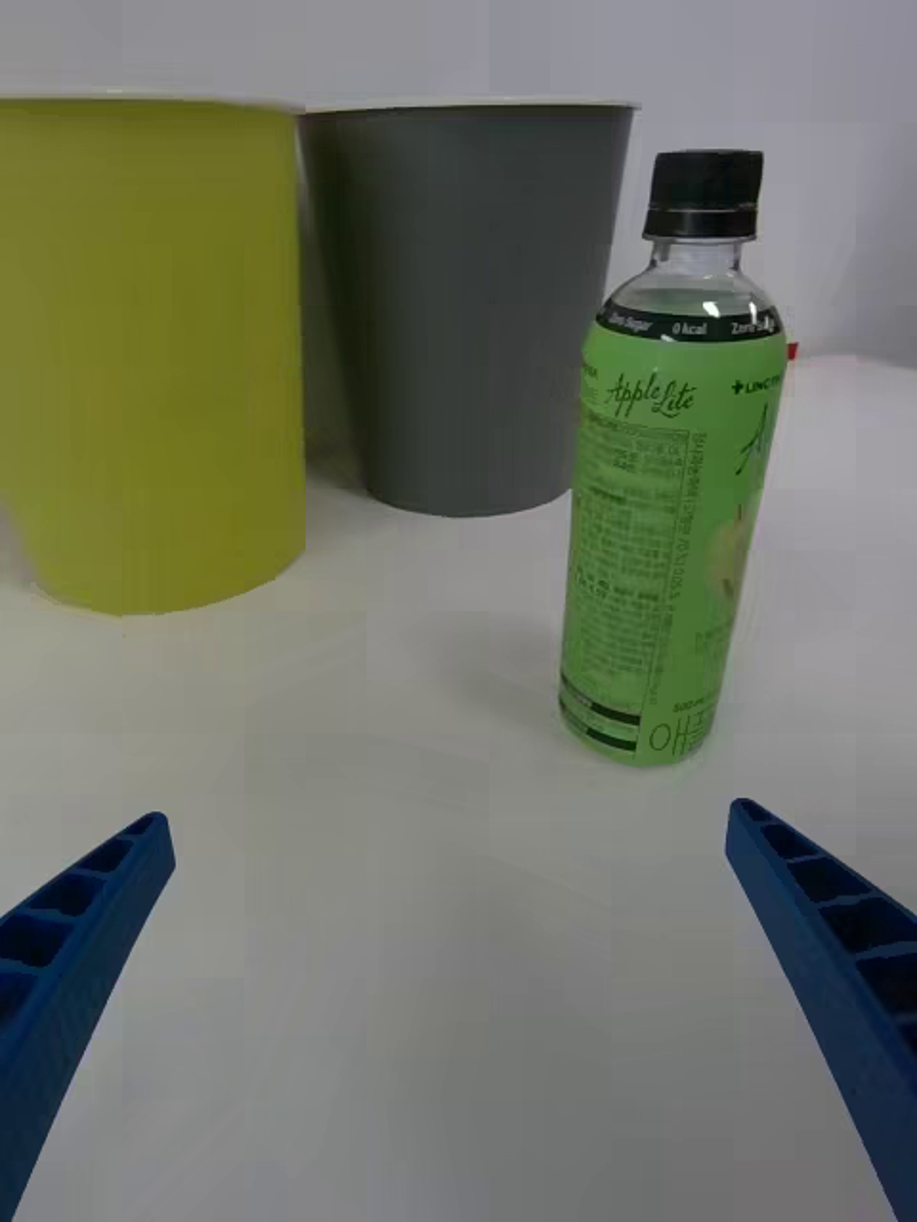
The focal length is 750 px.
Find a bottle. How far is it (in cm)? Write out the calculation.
Location: (669, 508)
Endpoints: (618, 760), (719, 152)
Size in pixels = √((719 − 618)² + (760 − 152)²) = 616 px
True size ≈ 20.1 cm
Depth = focal length × true size ÷ size in pixels = 750 × 20.1 ÷ 616 = 24.5 cm
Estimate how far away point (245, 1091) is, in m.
0.181
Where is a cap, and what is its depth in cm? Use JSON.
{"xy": [705, 195], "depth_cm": 20.3}
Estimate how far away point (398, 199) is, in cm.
39.1
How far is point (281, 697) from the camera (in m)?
0.329
